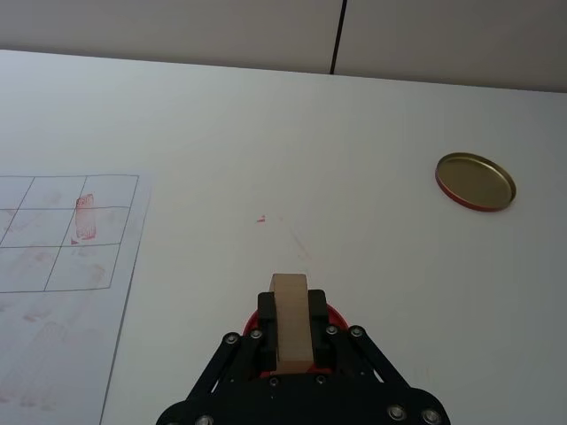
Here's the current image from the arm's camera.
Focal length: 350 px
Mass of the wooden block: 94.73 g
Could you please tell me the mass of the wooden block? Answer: The wooden block has a mass of 94.73 g.
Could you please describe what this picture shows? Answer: A black gripper holds a light wooden block over a round red object on a white surface, with a gridded sheet of paper bearing reddish smudges on the left and a round gold lid with a red rim on the right.
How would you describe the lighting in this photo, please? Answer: Soft, even and somewhat dim
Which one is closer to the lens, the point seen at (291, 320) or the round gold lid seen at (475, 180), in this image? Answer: point seen at (291, 320)
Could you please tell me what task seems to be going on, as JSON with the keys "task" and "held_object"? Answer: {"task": "possibly making red marks on a gridded sheet with a wooden block", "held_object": "light wooden block"}
